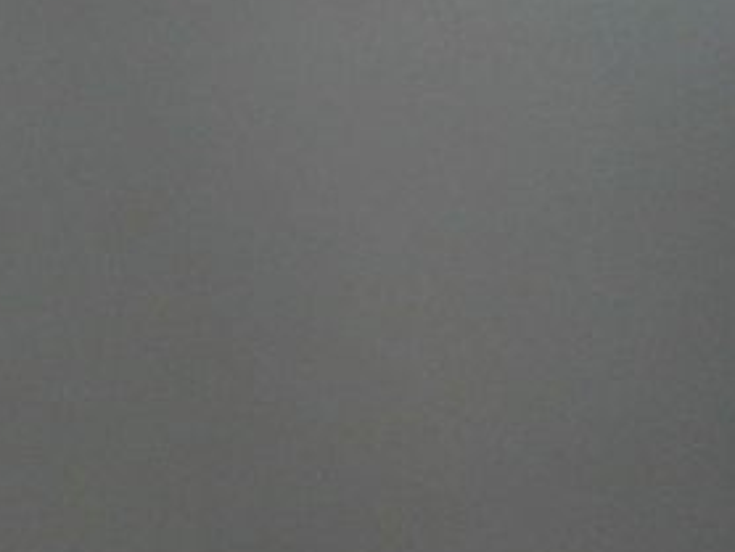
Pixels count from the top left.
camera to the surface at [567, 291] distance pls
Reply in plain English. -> Along the camera's viewing axis, the surface at [567, 291] is 46.0 centimeters out.
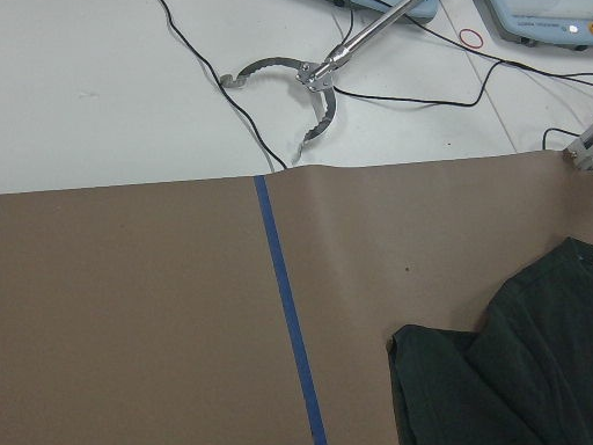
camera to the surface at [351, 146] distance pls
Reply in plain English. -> Along the camera's viewing axis, the surface at [351, 146] is 69.7 centimeters out.
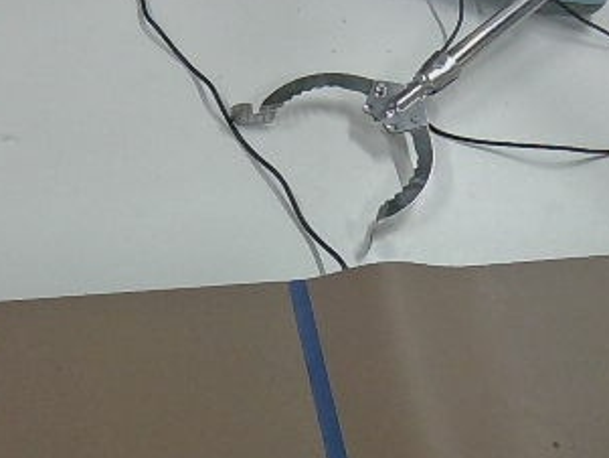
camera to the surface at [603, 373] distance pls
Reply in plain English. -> Along the camera's viewing axis, the surface at [603, 373] is 51.8 centimeters out.
